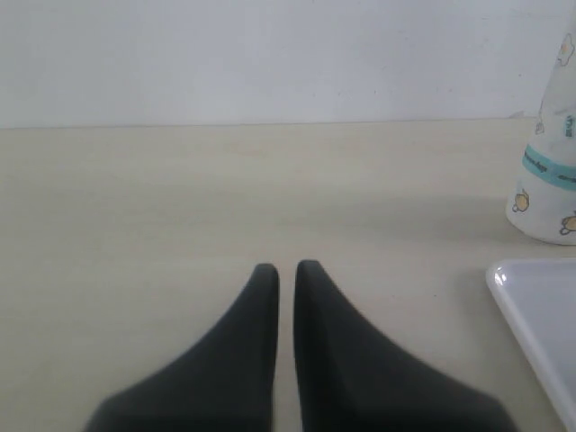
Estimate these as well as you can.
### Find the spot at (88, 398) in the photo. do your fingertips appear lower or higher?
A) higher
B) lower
A) higher

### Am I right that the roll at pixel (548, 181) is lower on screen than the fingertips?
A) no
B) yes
A) no

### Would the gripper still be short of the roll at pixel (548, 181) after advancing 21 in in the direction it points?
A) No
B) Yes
A) No

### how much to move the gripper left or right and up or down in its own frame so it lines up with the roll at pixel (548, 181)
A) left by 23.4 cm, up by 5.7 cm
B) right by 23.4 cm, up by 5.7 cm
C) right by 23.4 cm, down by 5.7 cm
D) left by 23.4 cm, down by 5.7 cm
C) right by 23.4 cm, down by 5.7 cm

